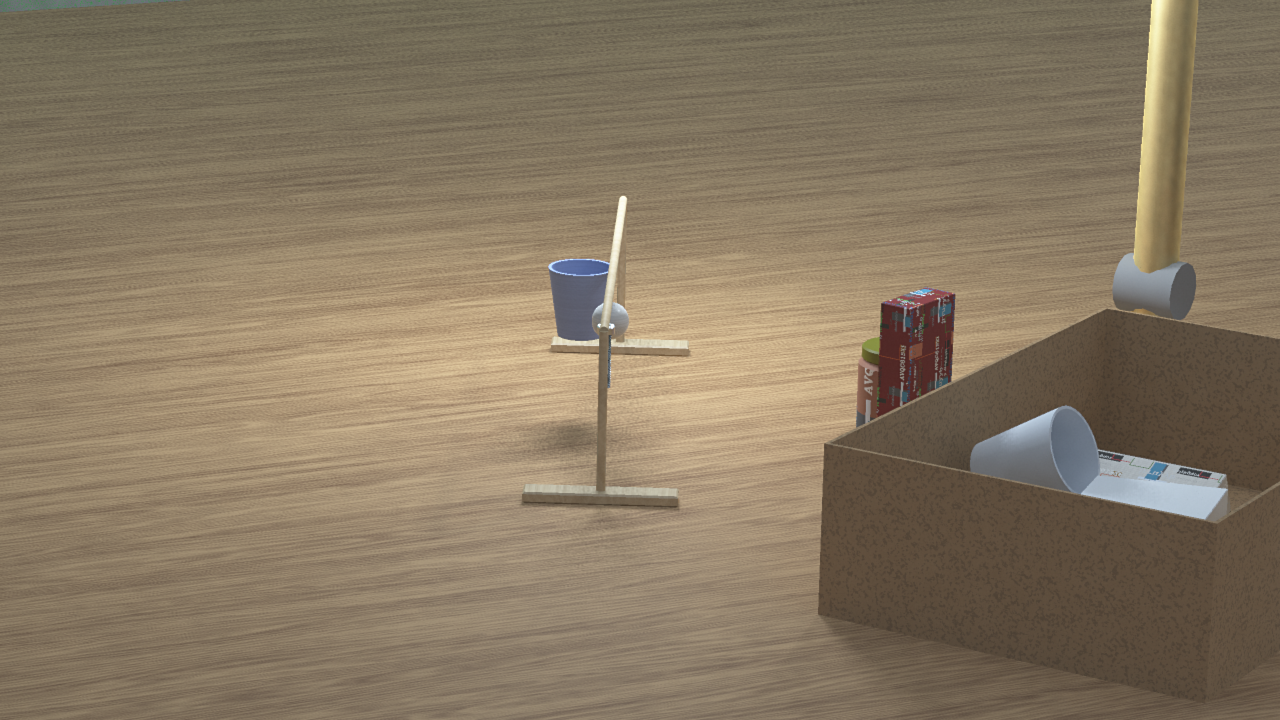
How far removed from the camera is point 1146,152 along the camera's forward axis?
4.337 metres

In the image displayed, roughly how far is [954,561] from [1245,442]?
1.960 ft

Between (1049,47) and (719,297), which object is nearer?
(719,297)

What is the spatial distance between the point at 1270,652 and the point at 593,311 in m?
0.943

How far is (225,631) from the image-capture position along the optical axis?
3.624 m

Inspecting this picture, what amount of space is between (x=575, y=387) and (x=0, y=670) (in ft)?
3.471

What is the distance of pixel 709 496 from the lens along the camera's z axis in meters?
4.042

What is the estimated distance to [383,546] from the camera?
386.6cm

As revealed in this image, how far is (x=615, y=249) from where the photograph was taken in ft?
14.004

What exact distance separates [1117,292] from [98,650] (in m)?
1.355

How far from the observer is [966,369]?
4.516 meters

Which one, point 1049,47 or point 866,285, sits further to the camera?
point 1049,47

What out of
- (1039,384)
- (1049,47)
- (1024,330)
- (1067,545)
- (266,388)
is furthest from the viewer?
(1049,47)

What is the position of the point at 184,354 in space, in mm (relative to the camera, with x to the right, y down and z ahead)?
(-525, -6, 4505)

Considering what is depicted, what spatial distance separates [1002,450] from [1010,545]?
26.6 centimetres

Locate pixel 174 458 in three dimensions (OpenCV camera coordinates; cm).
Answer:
(-49.2, 10.4, 412.6)

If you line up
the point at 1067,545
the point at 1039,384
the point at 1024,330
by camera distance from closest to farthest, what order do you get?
the point at 1067,545 → the point at 1039,384 → the point at 1024,330

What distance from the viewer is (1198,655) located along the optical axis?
3.492 meters

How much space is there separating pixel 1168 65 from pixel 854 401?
20.10 inches

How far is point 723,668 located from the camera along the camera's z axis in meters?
3.559

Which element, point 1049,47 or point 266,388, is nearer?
point 266,388

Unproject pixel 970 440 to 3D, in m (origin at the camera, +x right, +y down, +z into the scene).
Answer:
(0.331, 0.081, 3.912)

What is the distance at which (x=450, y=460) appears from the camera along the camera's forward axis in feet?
13.584
